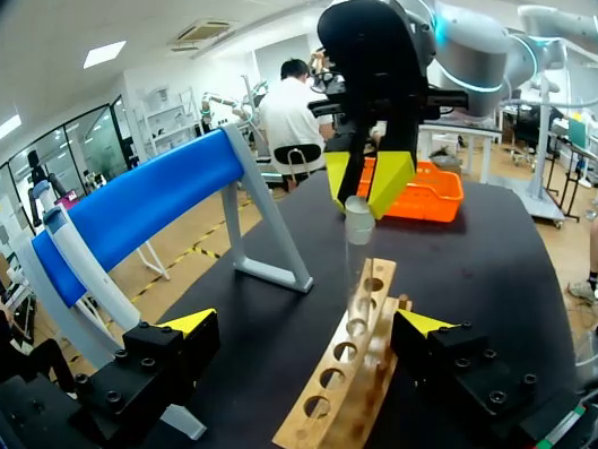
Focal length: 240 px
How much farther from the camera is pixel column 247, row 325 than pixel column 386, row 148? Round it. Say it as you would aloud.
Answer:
Twenty-one centimetres.
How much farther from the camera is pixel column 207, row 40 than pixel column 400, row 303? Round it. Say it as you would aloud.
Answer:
Three hundred five centimetres.
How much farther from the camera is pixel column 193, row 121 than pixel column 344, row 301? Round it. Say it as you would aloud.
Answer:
Three hundred ninety-two centimetres.
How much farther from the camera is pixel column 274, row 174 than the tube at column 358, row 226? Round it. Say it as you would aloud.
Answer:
Two hundred fifty-nine centimetres.
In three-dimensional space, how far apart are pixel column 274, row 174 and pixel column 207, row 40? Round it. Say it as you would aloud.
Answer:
Three hundred thirty-one centimetres.
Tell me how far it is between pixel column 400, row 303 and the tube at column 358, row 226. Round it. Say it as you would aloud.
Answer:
Sixteen centimetres.
